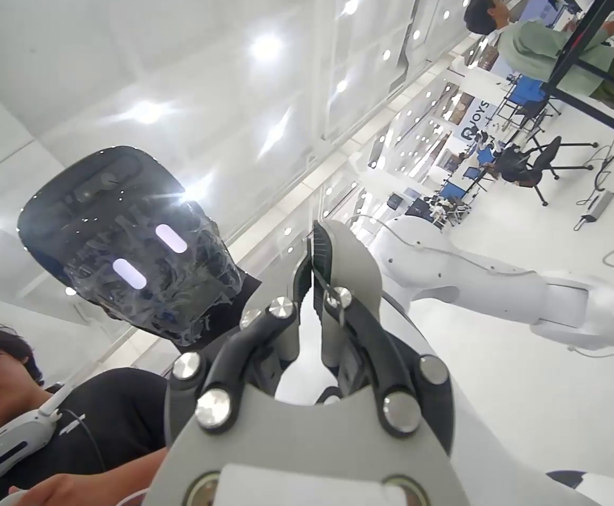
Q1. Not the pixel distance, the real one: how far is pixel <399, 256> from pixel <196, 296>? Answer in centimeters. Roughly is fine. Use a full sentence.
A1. The vector from pixel <399, 256> to pixel <196, 296> has a length of 27 cm.

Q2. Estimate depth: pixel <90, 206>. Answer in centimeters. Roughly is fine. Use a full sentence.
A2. The range from the camera to pixel <90, 206> is 23 cm.

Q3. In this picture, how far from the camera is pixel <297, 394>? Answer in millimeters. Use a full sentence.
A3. From where the picture was taken, pixel <297, 394> is about 224 mm away.

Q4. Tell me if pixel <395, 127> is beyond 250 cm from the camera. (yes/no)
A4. Yes.

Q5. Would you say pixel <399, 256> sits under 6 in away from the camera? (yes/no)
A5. No.

